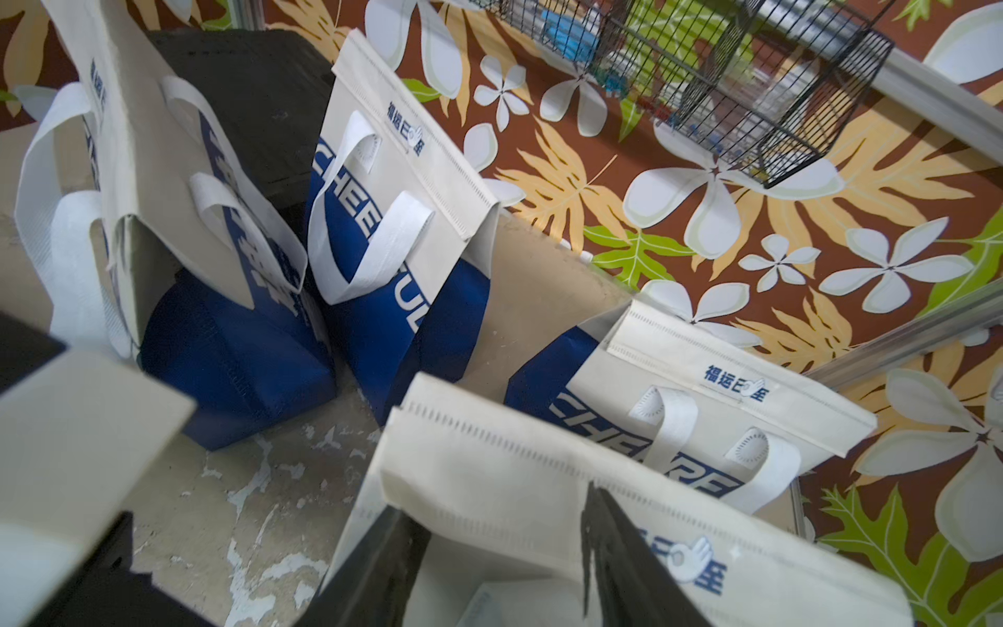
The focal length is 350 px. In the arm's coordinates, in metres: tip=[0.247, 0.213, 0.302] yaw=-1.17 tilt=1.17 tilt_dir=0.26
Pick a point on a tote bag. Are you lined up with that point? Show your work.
Tote bag: pixel (715, 416)
Going straight down, the gripper lands at: (397, 586)
Error right in the image ≈ 0.182 m
Error up in the image ≈ 0.083 m
Image right, in the arm's axes = (cos(yaw), sin(yaw)) = (cos(-1.17), sin(-1.17)) = (0.390, -0.921)
Image up, in the arm's axes = (-sin(yaw), cos(yaw)) = (0.921, 0.390)
Move = error right × image right + error up × image up = 0.182 × (0.390, -0.921) + 0.083 × (0.921, 0.390) = (0.147, -0.135) m
New position = tip + move = (0.247, 0.213) + (0.147, -0.135) = (0.394, 0.078) m
Distance to move = √(0.147² + (-0.135)²) = 0.200 m
Lined up (within 0.02 m)? 0.200 ≥ 0.02, so no
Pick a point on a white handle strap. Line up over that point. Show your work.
White handle strap: pixel (405, 218)
Going straight down, the gripper lands at: (397, 586)
Error right in the image ≈ -0.049 m, ignoring height (the point only appears right of the landing spot because of the viewpoint)
Error up in the image ≈ 0.173 m
Image right, in the arm's axes = (cos(yaw), sin(yaw)) = (cos(-1.17), sin(-1.17)) = (0.390, -0.921)
Image up, in the arm's axes = (-sin(yaw), cos(yaw)) = (0.921, 0.390)
Move = error right × image right + error up × image up = -0.049 × (0.390, -0.921) + 0.173 × (0.921, 0.390) = (0.140, 0.113) m
New position = tip + move = (0.247, 0.213) + (0.140, 0.113) = (0.387, 0.326) m
Distance to move = √(0.140² + 0.113²) = 0.180 m
Lined up to begin with (within 0.02 m)? 0.180 ≥ 0.02, so no
